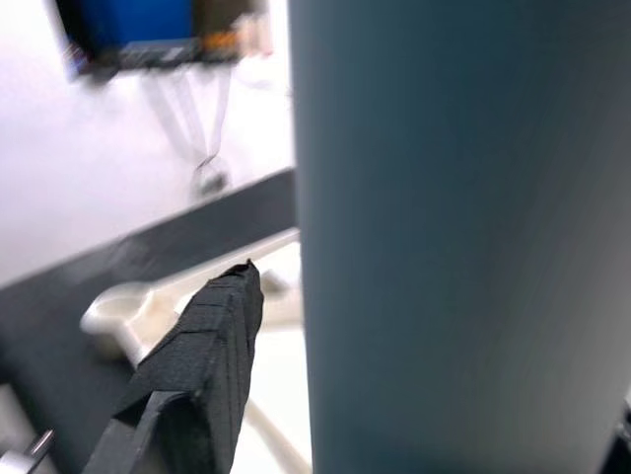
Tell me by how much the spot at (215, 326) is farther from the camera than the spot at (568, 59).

2.9 centimeters

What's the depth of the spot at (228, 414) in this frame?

7.2 centimeters

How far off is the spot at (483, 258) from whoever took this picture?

5.4 centimeters

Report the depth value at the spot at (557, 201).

5.0 centimeters

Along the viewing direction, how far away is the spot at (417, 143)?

5.1 centimeters

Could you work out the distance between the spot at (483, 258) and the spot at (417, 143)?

1.8 centimeters

